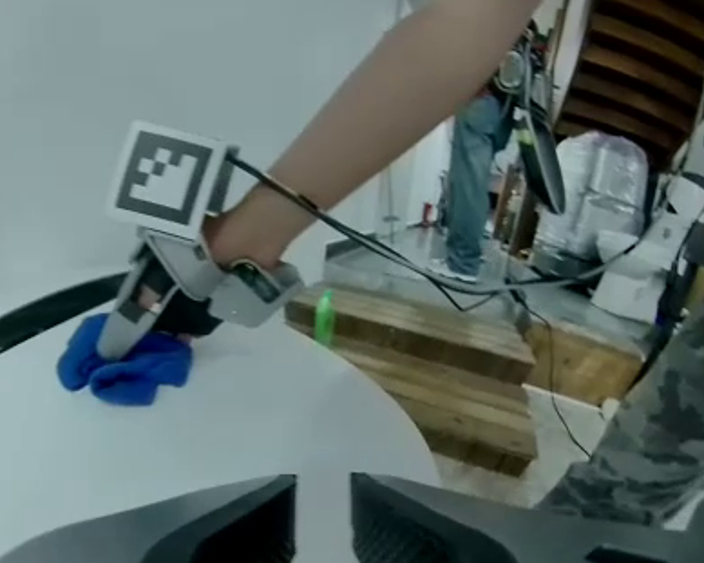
- How far off is point (239, 364) from whoever took this picture, in centimetres? A rough figure will do. Number only.
= 25
- How far off is point (366, 190) from whoever took this picture, in centimetres? A rough figure will do. Number only.
= 190
- How far off is point (243, 294) from whoever took this picture, in centimetres? A rough figure will do. Number only.
= 20
- How far off is point (169, 174) from whoever took this picture, in centimetres? A rough figure will do. Number only.
= 15
- How far off is point (386, 270) from whoever took this picture, in centimetres? A rough figure will do. Number only.
= 144
